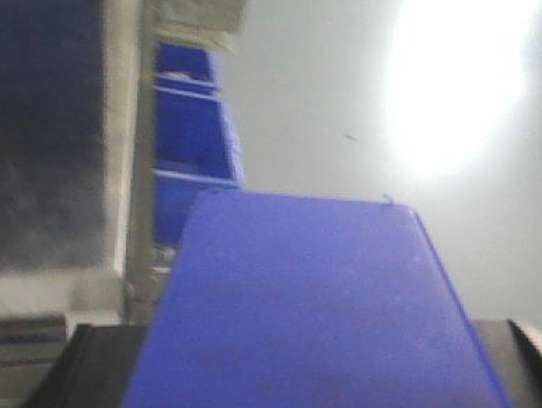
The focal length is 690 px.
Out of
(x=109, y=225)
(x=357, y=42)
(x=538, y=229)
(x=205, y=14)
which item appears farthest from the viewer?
(x=357, y=42)

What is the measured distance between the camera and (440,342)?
83 mm

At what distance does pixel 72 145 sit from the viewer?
1.715ft

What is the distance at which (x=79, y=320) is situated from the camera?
0.413 m

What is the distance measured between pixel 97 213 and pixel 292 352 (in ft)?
1.303

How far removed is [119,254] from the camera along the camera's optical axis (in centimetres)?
42.6

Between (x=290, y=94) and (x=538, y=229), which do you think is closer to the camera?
(x=538, y=229)

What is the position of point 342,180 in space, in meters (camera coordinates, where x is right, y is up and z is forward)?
(0.210, 0.071, 2.017)

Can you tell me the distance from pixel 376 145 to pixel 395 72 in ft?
2.011

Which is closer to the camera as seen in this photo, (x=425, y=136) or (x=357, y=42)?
(x=425, y=136)

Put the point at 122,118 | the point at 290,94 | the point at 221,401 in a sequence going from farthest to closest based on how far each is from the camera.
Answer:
the point at 290,94 > the point at 122,118 > the point at 221,401

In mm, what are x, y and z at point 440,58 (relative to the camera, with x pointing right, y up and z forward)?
(714, 616, 2873)

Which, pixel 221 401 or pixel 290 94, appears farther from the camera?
pixel 290 94

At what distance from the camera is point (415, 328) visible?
0.085 metres

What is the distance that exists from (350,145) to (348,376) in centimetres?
212.1

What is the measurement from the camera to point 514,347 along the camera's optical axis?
4.03 inches

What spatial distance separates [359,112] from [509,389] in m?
2.298

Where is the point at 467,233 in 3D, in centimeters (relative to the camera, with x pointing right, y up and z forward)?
(53.4, -8.0, 186.9)

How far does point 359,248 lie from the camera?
10.4 cm

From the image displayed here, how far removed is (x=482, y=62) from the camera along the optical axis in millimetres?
2885

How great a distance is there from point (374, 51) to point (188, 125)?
1.492m

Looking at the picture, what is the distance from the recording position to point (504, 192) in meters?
2.041
